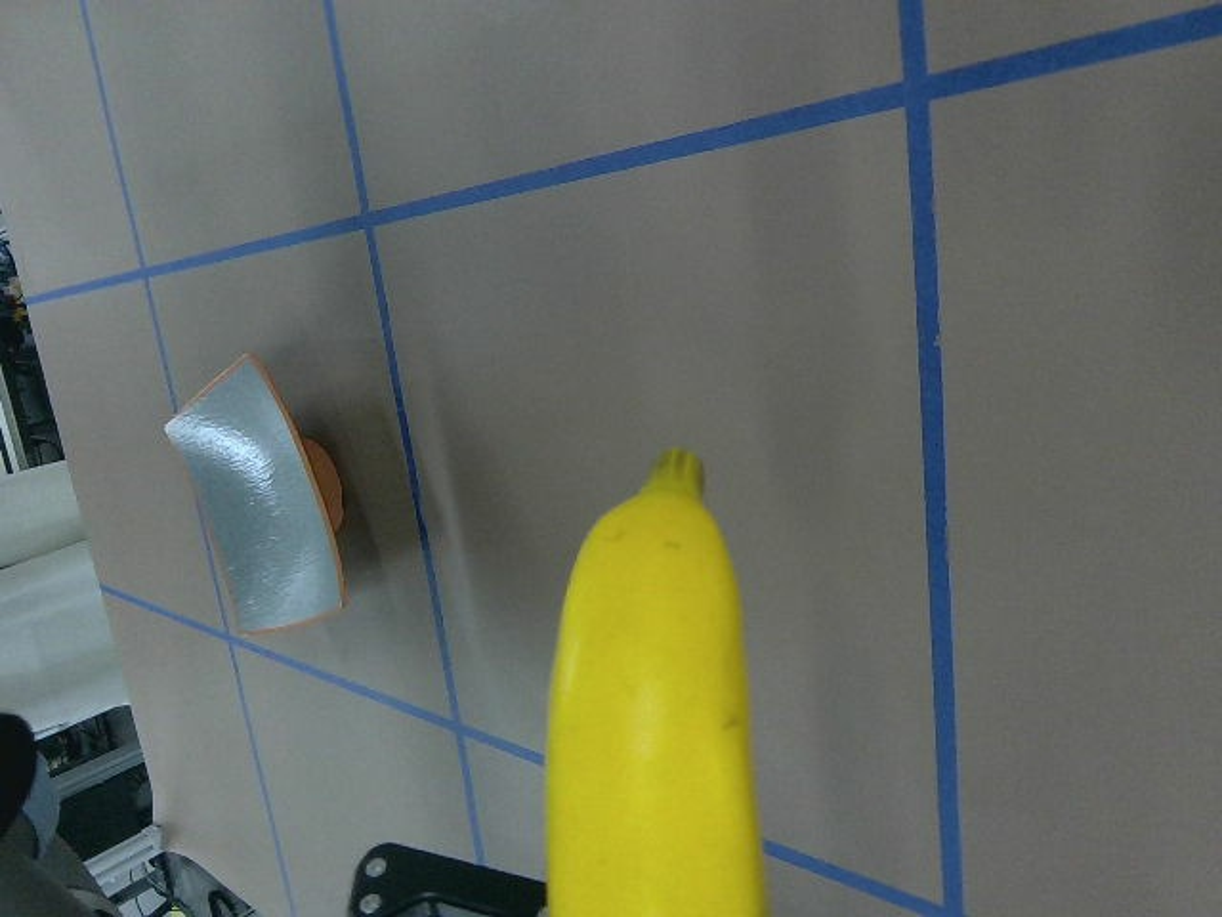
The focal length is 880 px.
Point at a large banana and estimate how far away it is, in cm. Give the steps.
Pixel: (652, 793)
Opposite edges: (552, 686), (745, 683)
Size in the image = sqrt((745 - 552)**2 + (686 - 683)**2) = 193 px
Real size ~ 3.3 cm
Depth = focal length * real size / size in the image = 880 * 3.3 / 193 = 15.0 cm
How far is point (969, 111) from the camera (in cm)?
35.1
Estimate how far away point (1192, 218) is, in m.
0.31
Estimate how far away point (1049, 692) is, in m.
0.39
